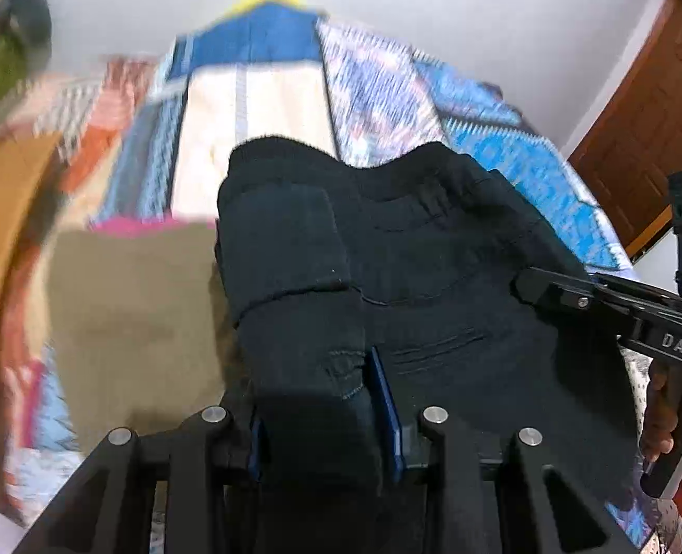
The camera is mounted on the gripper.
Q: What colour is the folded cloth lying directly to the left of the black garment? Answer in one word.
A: Tan
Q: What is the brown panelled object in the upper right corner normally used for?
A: closing off a doorway
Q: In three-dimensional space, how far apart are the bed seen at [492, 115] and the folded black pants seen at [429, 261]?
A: Roughly 44.8 cm.
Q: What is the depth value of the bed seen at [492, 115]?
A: Depth: 45.0 cm.
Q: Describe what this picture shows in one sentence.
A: A black gripper holds a folded black garment above a colourful patchwork bedspread, with a tan folded cloth to its left and a second gripper held by a hand at the right.
